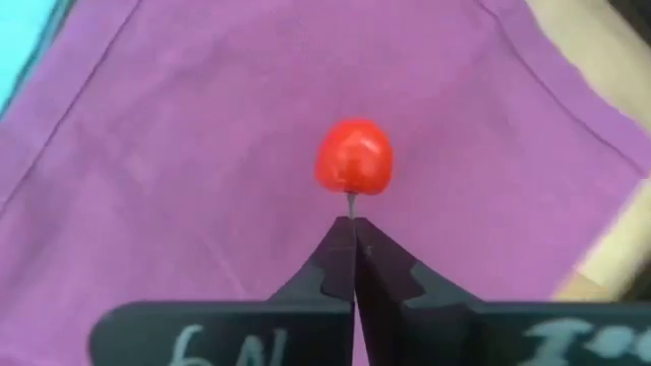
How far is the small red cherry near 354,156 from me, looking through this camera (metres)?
0.103
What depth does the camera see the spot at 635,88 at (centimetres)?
14.4
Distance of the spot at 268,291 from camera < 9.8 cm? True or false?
false
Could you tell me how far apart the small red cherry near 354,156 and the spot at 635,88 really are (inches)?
5.4
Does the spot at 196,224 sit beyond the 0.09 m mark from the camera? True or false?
true
